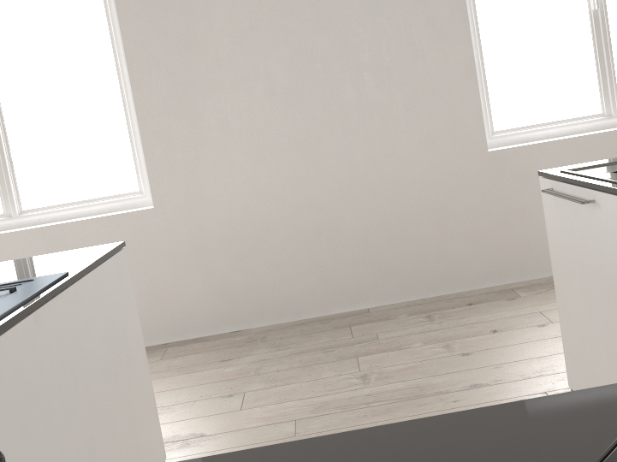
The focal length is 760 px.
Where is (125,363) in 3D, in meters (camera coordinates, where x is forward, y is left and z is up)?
(2.42, 0.57, -0.41)

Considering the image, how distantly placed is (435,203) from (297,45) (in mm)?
1262

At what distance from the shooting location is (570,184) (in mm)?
2303

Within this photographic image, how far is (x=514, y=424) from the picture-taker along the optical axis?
71 cm

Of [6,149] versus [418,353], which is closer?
[418,353]

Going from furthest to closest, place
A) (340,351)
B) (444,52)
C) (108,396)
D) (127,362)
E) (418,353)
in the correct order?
(444,52), (340,351), (418,353), (127,362), (108,396)

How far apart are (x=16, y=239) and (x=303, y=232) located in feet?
5.62

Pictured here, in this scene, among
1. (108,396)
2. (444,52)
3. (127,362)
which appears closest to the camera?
(108,396)

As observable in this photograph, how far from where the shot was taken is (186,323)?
4.69 meters

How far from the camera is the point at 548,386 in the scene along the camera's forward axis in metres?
3.00

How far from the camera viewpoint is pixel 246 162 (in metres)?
4.55

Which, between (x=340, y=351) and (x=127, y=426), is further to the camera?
(x=340, y=351)

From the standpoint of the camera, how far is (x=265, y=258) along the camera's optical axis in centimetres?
463

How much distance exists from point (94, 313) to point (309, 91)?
8.54 feet

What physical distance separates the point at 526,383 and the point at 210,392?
1.47 m

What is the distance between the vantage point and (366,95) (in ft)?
14.7

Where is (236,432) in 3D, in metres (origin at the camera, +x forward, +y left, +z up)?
(3.12, 0.29, -0.81)

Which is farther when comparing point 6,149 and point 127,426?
point 6,149

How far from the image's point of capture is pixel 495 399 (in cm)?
298

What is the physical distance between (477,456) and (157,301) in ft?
13.6

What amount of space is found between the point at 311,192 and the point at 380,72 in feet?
2.73

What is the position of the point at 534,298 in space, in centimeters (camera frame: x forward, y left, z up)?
(424, -127, -38)

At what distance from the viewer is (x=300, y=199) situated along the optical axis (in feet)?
15.0
